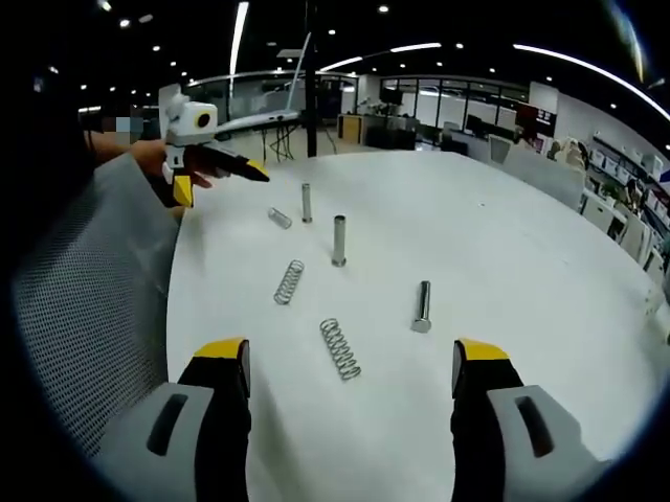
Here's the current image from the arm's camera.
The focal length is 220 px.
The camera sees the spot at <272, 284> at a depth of 0.2m.
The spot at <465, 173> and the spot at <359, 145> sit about 4.7m from each other.
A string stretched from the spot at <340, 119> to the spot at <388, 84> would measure 1.8m.
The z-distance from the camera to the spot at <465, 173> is 0.7m.
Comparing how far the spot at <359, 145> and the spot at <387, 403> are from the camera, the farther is the spot at <359, 145>.
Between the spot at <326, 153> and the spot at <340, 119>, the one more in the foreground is the spot at <326, 153>.
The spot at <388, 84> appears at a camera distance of 4.8m.
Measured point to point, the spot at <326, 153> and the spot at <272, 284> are 3.9m apart.
